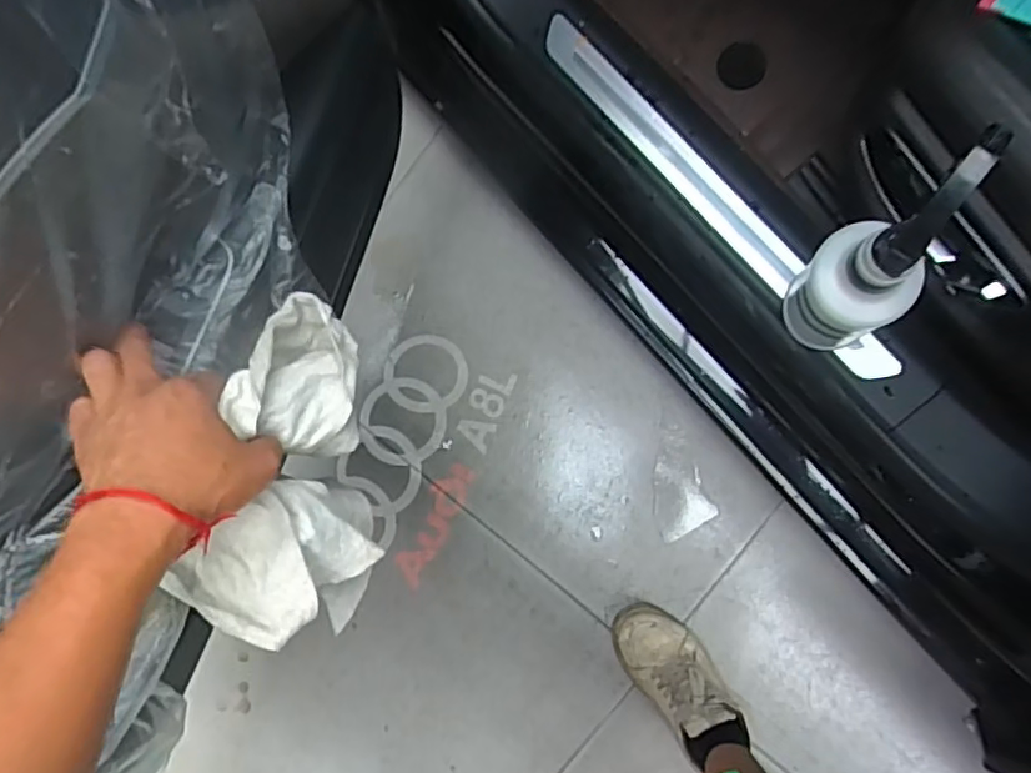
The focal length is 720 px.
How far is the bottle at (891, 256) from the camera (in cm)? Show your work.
Opposite edges: (785, 293), (1010, 142)
Real size ≈ 21.0 cm
Size in the image = √((1010 - 785)² + (293 - 142)²) = 271 px
Distance = focal length · real size / size in the image = 720 · 21.0 / 271 = 55.8 cm
